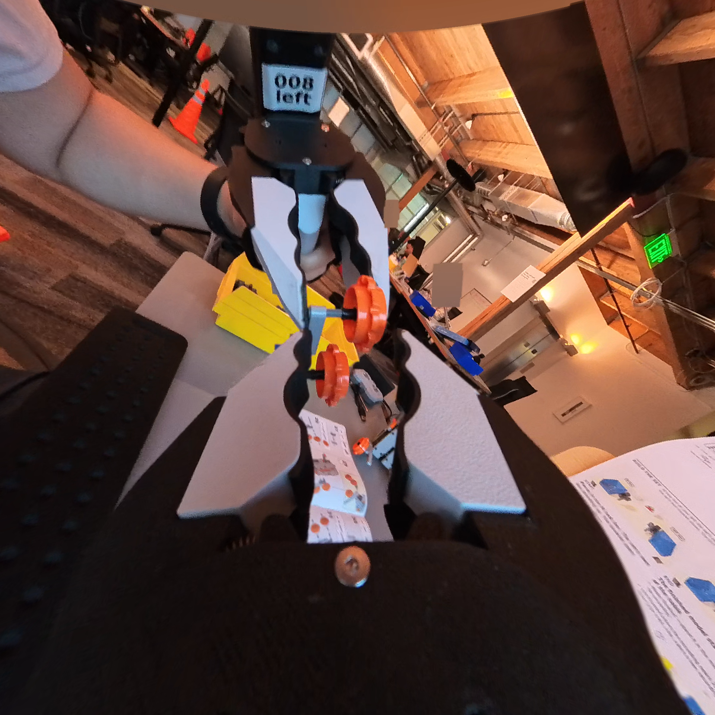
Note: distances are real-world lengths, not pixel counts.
Question: The spot at pixel 418,304 to the spot at pixel 235,138, how far? Round it.
Answer: The distance is about 2.1m.

Question: What depth does the camera see the spot at pixel 539,128 at? Round it.
Answer: Maybe 2.5m.

Question: Which is farther from the spot the photo was taken from, the spot at pixel 29,629 or the spot at pixel 442,328?
Answer: The spot at pixel 442,328, it's more distant.

